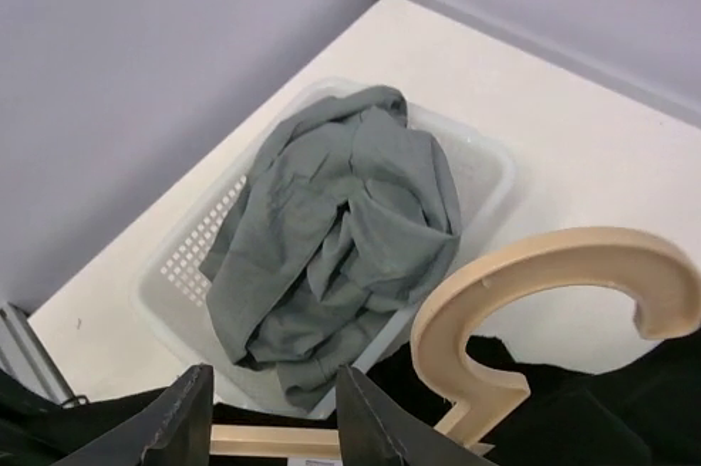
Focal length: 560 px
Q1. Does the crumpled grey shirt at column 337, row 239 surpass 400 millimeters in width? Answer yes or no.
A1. no

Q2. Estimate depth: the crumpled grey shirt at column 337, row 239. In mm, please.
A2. about 497 millimeters

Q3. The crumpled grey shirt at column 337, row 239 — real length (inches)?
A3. about 10.9 inches

